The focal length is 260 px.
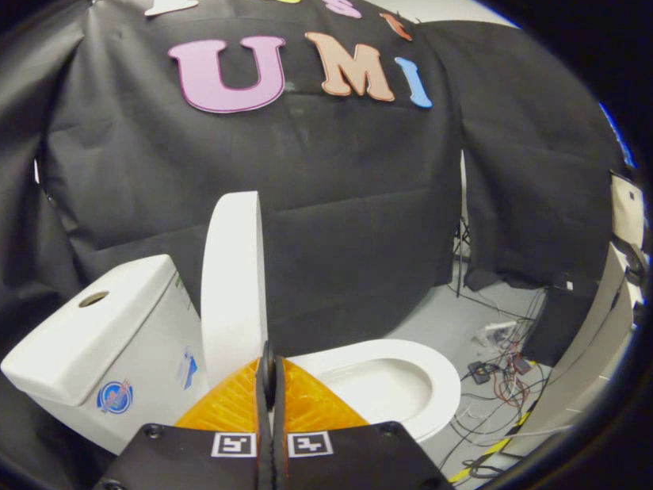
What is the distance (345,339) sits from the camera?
0.910m

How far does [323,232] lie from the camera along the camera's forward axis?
2.423ft

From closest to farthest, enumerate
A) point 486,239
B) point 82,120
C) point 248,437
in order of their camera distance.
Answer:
point 248,437
point 82,120
point 486,239

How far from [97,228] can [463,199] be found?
1618 millimetres

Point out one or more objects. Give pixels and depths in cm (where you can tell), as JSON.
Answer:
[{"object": "toilet lid", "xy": [234, 284]}, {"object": "toilet cistern", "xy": [110, 338], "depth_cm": 15.1}, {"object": "grey floor", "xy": [444, 314], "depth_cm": 119.7}, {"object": "seat", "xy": [435, 378], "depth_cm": 38.0}, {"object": "open bowl", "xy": [376, 386], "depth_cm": 43.3}]

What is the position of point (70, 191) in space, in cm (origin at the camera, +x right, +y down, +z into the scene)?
(-55.8, -15.9, 35.6)

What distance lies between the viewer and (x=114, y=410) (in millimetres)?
114

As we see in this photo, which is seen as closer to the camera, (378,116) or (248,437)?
(248,437)

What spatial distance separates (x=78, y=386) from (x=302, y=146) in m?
0.704

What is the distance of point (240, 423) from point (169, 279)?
0.328m

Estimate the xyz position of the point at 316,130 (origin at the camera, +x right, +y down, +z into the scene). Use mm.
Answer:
(-13, -363, 656)

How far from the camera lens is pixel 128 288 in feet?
0.756

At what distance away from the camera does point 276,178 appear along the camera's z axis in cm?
63.2

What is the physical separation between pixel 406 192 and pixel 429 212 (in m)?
0.168

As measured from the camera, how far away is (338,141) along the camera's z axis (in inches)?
27.49

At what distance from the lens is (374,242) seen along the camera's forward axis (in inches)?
33.37

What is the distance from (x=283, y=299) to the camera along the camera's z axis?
0.725 metres

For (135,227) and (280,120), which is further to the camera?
(280,120)
